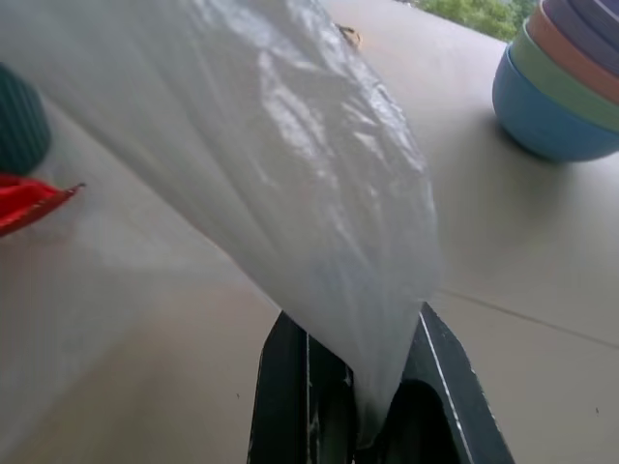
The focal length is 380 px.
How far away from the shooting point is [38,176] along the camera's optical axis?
6.45 inches

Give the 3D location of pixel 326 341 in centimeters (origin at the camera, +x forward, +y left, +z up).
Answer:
(6.5, -0.4, -1.9)

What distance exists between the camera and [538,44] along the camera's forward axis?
10.20 inches

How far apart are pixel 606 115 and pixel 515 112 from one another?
0.06 meters

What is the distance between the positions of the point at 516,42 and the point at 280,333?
0.31 meters

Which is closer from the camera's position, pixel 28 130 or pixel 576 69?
pixel 28 130

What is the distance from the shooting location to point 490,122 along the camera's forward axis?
0.33m

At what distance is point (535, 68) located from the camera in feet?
0.86

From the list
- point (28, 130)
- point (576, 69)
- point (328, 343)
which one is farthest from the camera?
point (576, 69)

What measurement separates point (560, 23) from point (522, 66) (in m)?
0.03

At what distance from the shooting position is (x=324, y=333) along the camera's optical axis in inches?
2.59

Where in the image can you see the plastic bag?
[309, 174]

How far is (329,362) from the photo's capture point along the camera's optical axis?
0.209 feet

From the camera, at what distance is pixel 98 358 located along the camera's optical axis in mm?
124

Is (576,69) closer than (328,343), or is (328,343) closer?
(328,343)

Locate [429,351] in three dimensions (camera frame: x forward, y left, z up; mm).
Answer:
(63, -21, -20)

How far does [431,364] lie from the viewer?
0.06 meters

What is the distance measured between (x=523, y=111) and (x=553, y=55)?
0.142 ft
